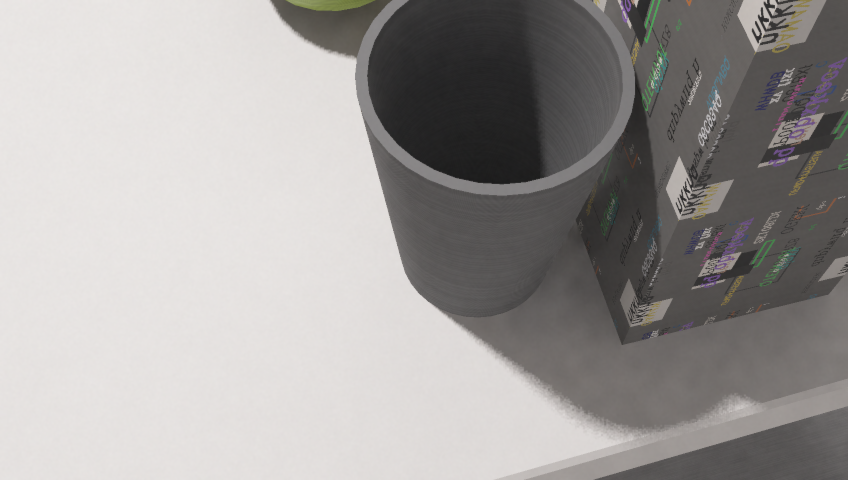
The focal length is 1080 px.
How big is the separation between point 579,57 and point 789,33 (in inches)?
3.59

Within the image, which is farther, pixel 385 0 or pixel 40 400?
pixel 385 0

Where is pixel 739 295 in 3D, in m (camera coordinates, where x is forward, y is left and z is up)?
(0.322, -0.094, -0.016)

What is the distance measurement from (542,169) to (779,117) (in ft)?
0.359

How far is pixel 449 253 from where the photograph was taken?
0.291 metres

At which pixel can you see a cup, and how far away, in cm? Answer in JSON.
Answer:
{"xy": [489, 127], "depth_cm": 33.1}

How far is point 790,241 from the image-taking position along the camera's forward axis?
294 mm

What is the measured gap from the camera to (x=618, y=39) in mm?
272

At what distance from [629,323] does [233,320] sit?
12.1 cm

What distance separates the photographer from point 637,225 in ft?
0.965

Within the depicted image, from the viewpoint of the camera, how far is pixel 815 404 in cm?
34.0

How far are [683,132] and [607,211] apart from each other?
0.072 metres

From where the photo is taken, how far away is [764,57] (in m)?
0.207

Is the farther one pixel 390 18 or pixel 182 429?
pixel 182 429

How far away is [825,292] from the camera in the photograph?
34.0 centimetres

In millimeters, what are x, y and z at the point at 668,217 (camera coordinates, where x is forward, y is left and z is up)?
(270, -61, 6)

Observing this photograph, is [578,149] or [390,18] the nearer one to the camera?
[390,18]

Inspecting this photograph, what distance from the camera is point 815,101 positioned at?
228 millimetres
